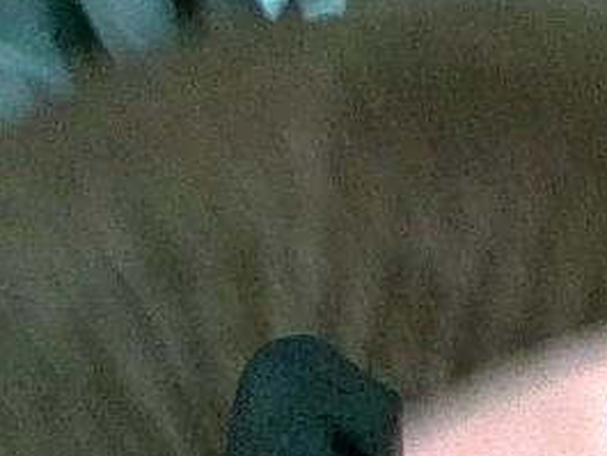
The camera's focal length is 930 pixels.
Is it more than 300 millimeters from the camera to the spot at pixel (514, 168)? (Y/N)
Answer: Y.
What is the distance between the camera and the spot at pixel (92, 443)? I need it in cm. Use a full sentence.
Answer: Looking through the camera, the spot at pixel (92, 443) is about 53.8 centimeters away.
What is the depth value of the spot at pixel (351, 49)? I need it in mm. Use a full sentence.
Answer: In this image, the depth of the spot at pixel (351, 49) is roughly 502 millimeters.
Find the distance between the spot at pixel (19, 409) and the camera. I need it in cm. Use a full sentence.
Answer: The spot at pixel (19, 409) appears at a camera distance of 52.6 centimeters.
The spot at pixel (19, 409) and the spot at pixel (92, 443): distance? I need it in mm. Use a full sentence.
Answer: In the real scene, the spot at pixel (19, 409) and the spot at pixel (92, 443) are separated by 44 millimeters, point to point.
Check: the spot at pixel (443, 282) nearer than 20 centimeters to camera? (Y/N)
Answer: N.
